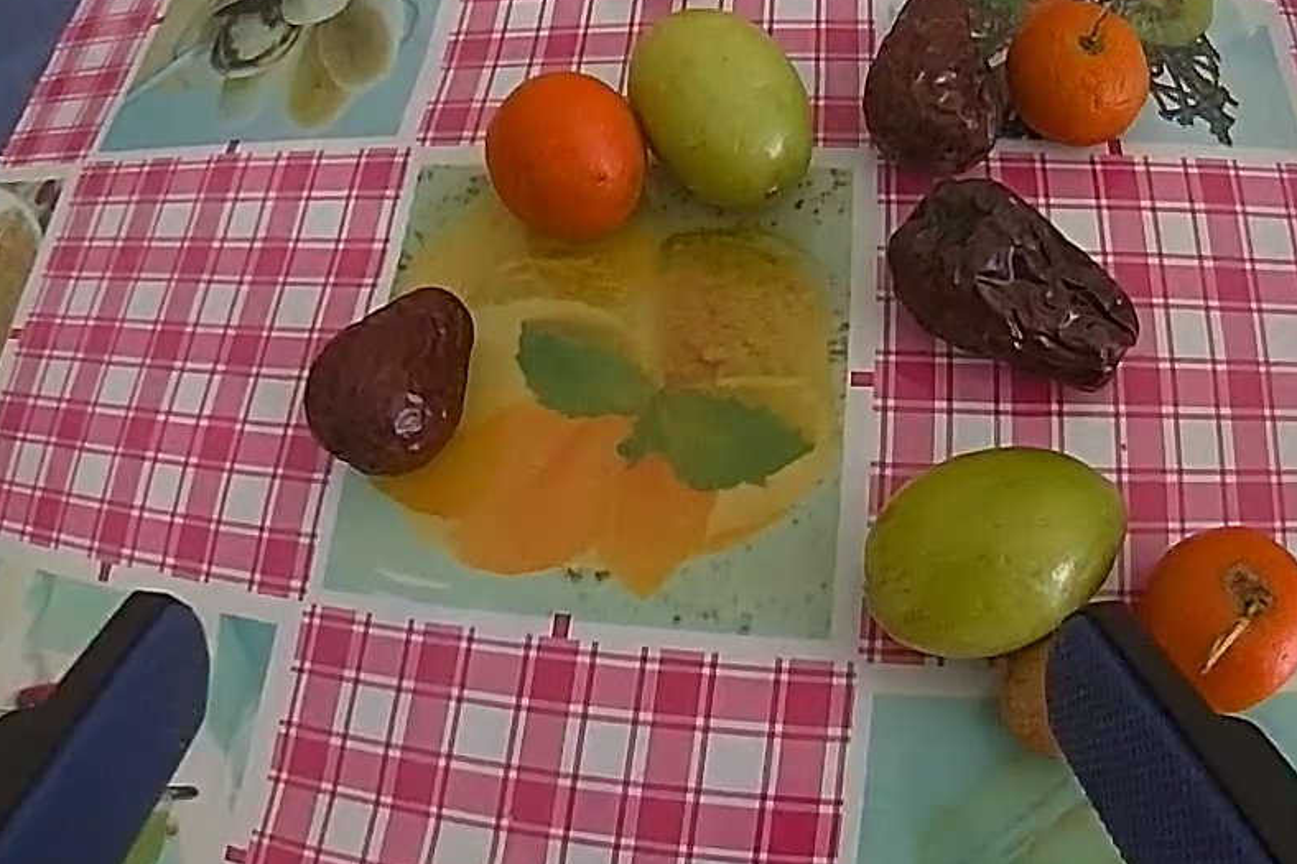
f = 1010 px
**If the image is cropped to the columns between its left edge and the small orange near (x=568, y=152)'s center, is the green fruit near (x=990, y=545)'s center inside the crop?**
No.

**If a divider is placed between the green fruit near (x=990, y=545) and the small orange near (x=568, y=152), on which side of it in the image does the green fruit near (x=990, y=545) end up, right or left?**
Right.

